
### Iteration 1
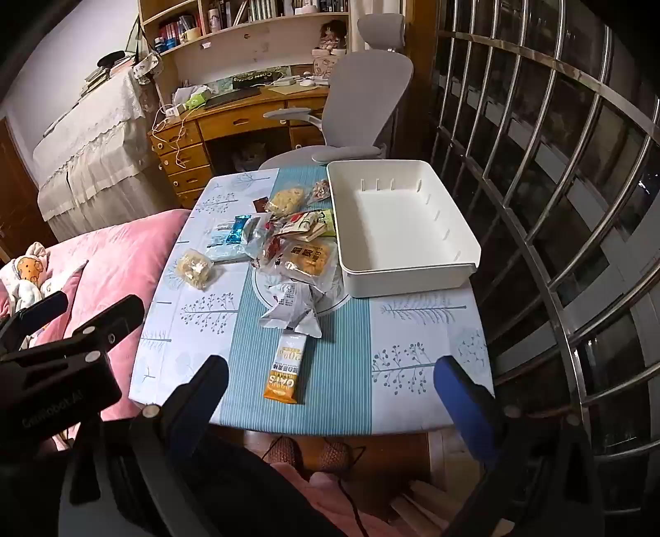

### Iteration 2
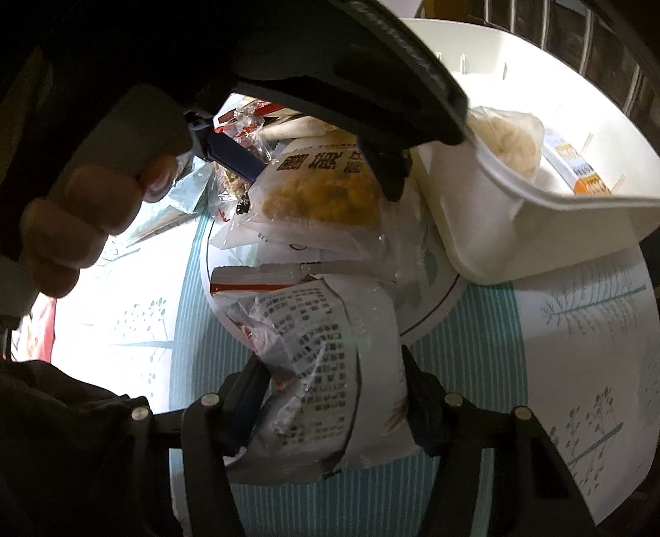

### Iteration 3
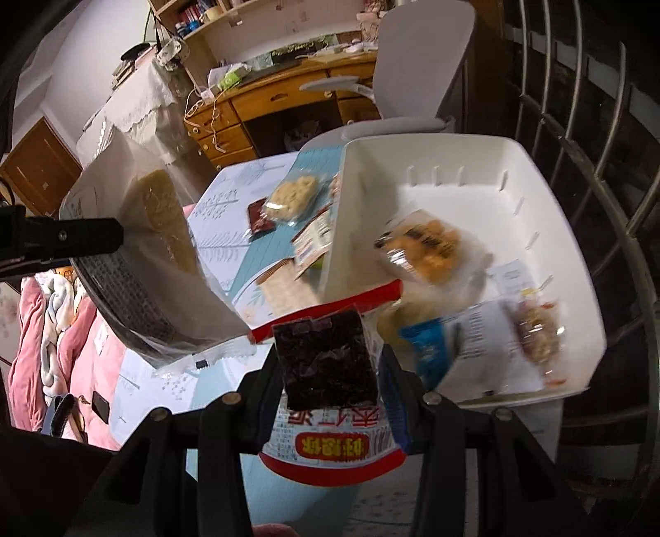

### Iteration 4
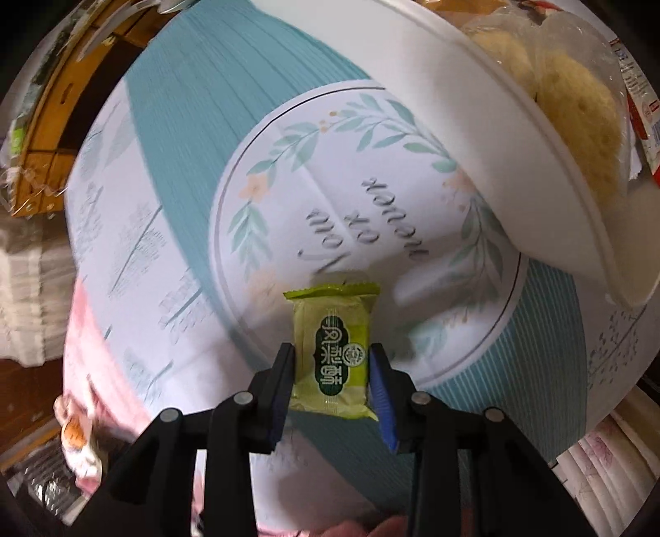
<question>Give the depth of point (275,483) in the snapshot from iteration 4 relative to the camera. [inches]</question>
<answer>approx. 8.2 inches</answer>
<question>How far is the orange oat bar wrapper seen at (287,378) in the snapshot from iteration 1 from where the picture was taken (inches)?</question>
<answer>approx. 13.6 inches</answer>
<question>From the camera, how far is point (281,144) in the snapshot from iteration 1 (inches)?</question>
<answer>approx. 62.4 inches</answer>
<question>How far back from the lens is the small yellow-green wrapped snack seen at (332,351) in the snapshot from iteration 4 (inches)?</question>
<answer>approx. 4.5 inches</answer>
